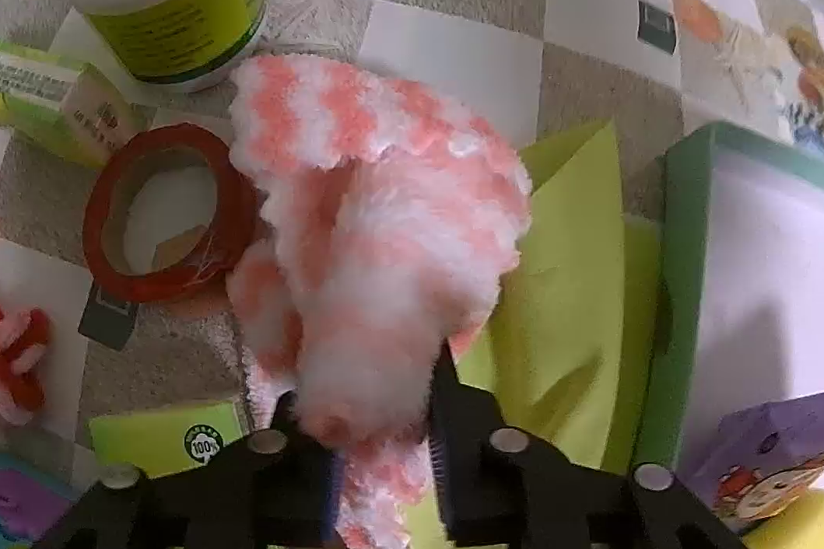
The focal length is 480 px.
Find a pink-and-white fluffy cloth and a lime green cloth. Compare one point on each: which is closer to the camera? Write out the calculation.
Pink-and-white fluffy cloth: pixel (397, 201), depth ≈ 9.6 cm
Lime green cloth: pixel (561, 352), depth ≈ 11.8 cm
Depths: 9.6 < 11.8
Closer to the camera: pink-and-white fluffy cloth
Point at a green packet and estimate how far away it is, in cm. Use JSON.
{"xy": [172, 440], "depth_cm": 10.9}
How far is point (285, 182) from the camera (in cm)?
10.3
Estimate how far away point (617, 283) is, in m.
0.120
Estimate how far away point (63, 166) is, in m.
0.145
